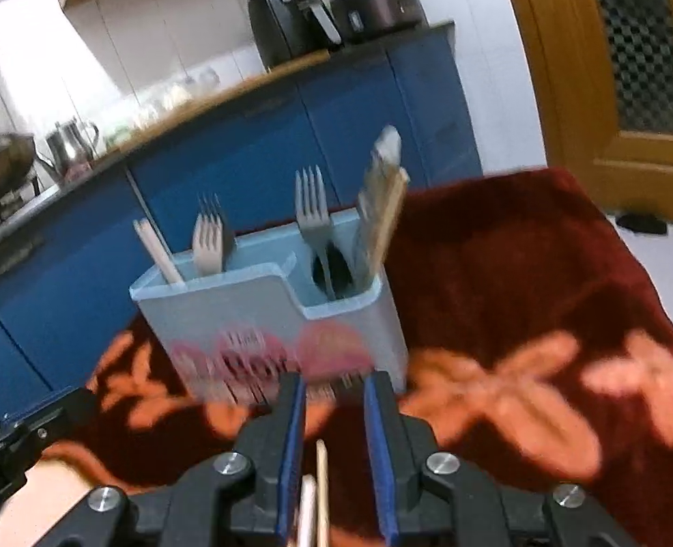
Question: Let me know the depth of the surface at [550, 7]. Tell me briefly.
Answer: Approximately 102.4 cm.

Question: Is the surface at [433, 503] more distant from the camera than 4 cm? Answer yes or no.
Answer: Yes.

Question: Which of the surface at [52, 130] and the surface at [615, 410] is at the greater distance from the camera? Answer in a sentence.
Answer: I'd go with the surface at [52, 130].

